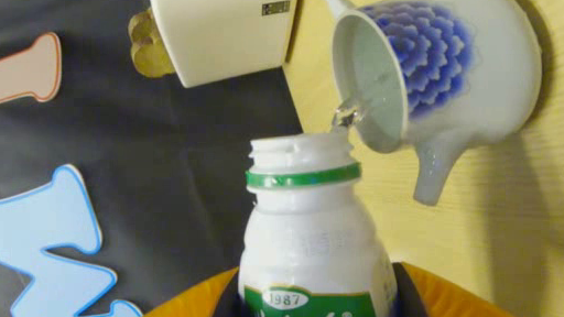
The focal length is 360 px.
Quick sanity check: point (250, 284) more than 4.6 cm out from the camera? Yep
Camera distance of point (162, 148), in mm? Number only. 516
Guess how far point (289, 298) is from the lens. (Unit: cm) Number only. 10.1
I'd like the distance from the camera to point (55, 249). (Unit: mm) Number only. 473
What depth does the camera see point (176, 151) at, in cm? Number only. 51.8
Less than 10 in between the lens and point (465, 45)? Yep
